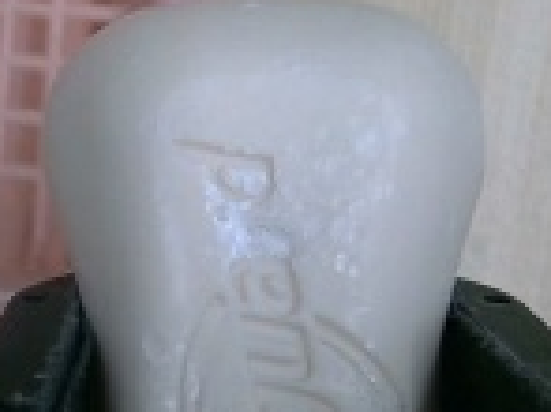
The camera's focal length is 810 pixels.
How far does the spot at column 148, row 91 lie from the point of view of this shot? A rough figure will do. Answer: The spot at column 148, row 91 has a depth from the camera of 8 centimeters.
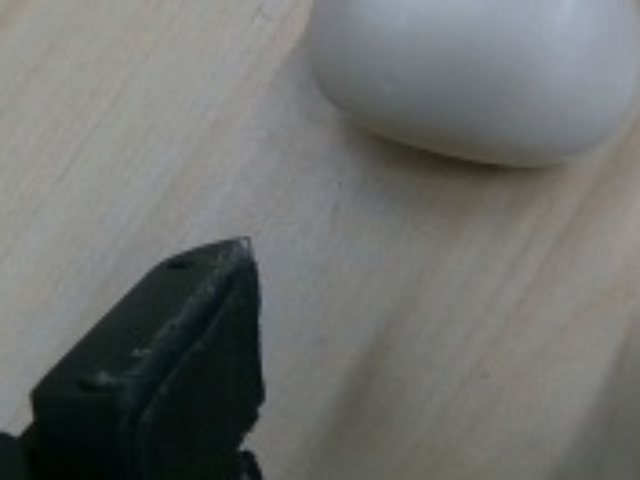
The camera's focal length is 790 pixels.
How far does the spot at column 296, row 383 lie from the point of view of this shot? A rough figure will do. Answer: The spot at column 296, row 383 has a depth from the camera of 13 centimeters.
